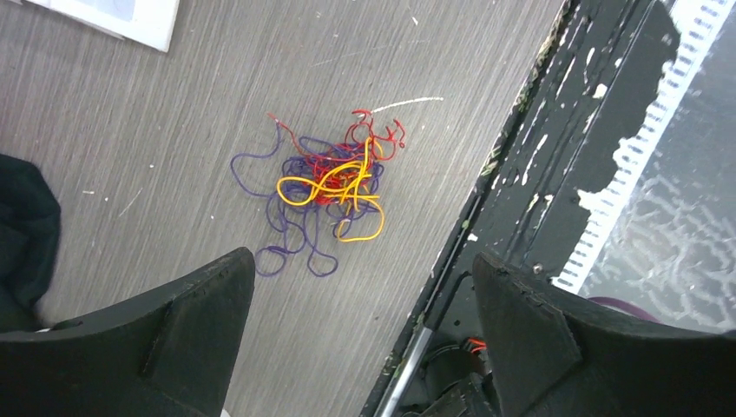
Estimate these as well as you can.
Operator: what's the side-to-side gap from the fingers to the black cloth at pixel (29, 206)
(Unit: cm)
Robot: 30.9 cm left
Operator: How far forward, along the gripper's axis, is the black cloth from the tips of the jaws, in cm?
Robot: about 14.0 cm
